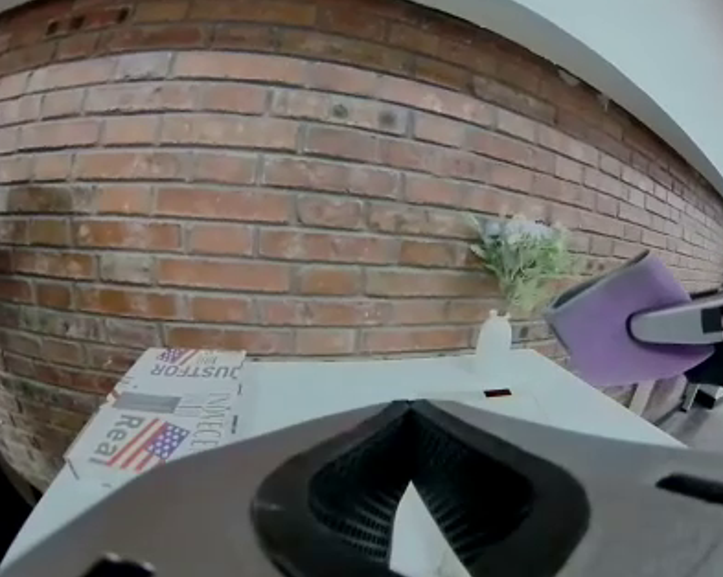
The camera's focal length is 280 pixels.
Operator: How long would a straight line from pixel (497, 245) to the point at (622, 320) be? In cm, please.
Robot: about 31.6 centimetres
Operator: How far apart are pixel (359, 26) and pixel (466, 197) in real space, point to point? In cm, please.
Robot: about 38.5 centimetres
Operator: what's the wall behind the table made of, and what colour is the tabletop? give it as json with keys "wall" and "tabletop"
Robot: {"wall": "brick", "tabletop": "white"}
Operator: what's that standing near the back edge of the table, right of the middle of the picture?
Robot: it's a white vase with a bunch of flowers and greenery in it.
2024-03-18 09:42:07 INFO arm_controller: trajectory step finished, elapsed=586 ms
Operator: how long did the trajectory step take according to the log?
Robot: 586 ms
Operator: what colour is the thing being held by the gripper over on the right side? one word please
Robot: purple
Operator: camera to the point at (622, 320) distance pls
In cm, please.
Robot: about 17.7 centimetres
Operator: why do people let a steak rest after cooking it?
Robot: resting lets the juices settle back into the meat so less runs out when you cut it.
